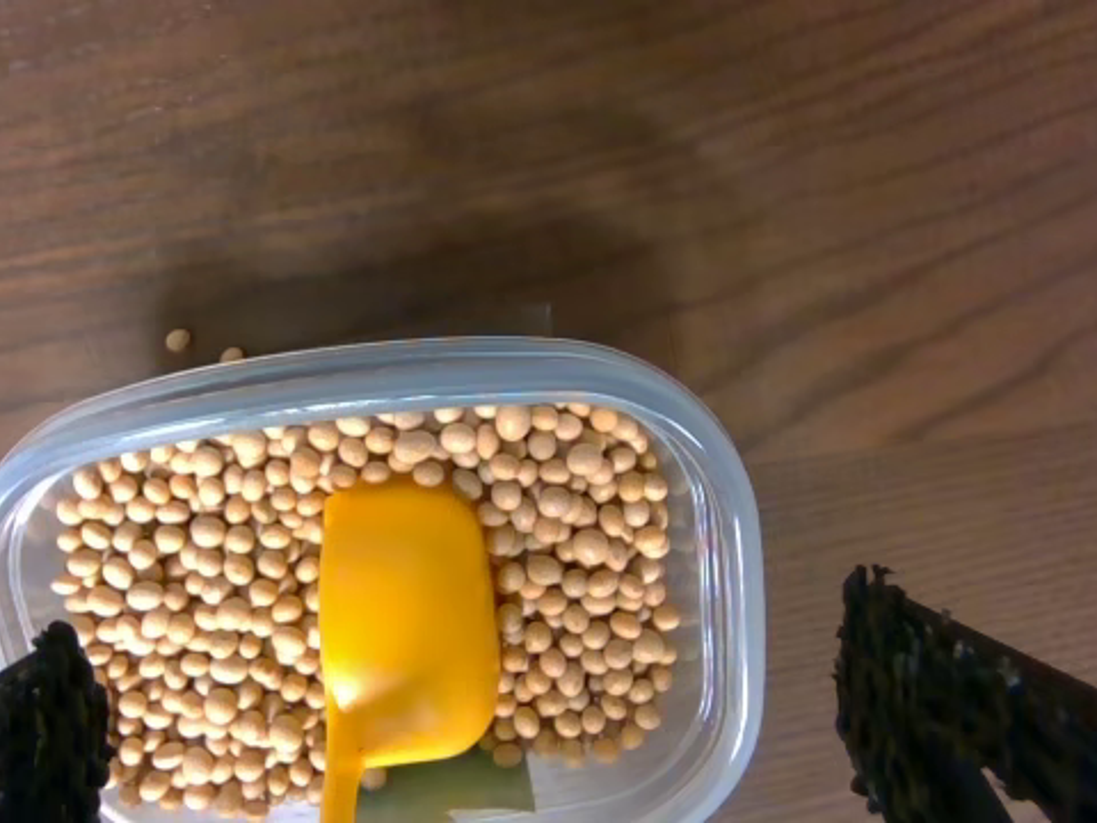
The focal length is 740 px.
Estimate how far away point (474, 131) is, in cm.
19.4
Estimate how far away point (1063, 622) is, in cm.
23.4
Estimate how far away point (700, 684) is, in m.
0.164
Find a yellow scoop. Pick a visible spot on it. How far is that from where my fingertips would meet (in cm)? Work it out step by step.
Where the fingertips would meet: pixel (439, 679), depth ≈ 9.5 cm
Yellow scoop: pixel (410, 632), depth ≈ 15.1 cm
Forward = object depth - fingertip depth = 15.1 - 9.5 = 5.6 cm
Right of the fingertips ≈ -0.6 cm
Down from the fingertips ≈ 1.1 cm
Total distance = sqrt(forward^2 + right^2 + down^2) = sqrt(5.6^2 + (-0.6)^2 + 1.1^2) = 5.7 cm
